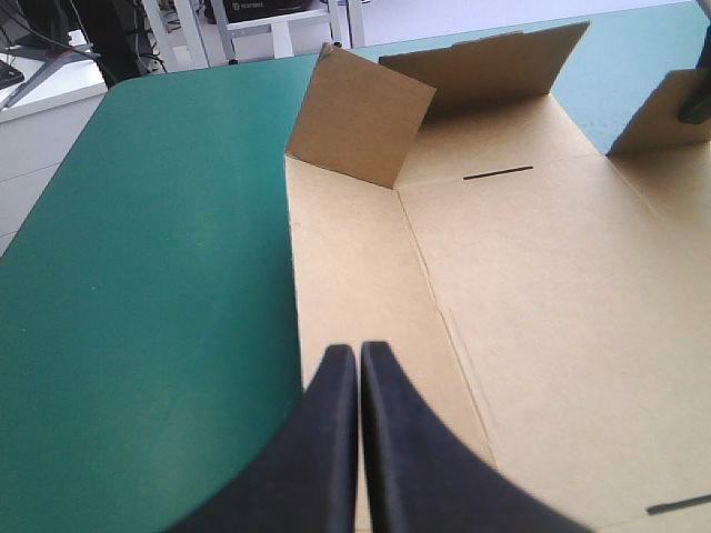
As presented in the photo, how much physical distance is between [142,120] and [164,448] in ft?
1.31

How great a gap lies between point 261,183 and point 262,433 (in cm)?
24.1

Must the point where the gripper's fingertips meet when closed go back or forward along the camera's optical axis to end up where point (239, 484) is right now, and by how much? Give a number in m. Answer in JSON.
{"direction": "back", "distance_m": 0.051}

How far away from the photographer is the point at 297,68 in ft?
2.18

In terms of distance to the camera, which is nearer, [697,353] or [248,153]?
[697,353]

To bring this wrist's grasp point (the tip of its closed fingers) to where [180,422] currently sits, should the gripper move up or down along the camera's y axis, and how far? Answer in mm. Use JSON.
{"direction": "down", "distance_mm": 70}

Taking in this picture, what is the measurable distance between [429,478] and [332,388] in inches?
1.16

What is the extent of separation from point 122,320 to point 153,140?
0.25 metres

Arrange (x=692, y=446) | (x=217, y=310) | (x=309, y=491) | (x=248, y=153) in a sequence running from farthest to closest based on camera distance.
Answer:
(x=248, y=153)
(x=217, y=310)
(x=692, y=446)
(x=309, y=491)

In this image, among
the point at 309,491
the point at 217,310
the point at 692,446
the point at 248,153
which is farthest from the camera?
the point at 248,153

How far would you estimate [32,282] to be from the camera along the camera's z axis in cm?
40.3

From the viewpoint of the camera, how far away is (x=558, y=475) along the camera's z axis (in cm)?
25.8

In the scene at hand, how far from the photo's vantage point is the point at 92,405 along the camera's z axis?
1.040 ft

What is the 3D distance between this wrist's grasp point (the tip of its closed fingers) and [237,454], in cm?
19.5

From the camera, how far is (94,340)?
355 mm

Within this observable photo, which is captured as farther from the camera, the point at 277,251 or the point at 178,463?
the point at 277,251

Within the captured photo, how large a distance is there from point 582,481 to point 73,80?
1.20m

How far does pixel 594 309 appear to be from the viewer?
301 millimetres

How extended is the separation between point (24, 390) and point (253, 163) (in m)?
0.26

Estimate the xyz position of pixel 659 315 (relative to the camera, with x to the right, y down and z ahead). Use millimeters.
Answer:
(164, 41, 295)

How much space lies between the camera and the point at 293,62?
678 millimetres

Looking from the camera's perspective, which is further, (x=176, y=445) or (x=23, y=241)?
(x=23, y=241)

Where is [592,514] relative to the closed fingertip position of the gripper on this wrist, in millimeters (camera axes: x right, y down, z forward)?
(105, 90, 125)

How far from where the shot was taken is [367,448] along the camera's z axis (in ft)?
0.33

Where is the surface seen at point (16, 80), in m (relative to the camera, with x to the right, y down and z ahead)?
(-0.674, -0.320, 1.118)

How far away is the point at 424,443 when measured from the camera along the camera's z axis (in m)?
0.08

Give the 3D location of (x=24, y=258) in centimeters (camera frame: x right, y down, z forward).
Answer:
(-25.0, 1.5, 42.6)
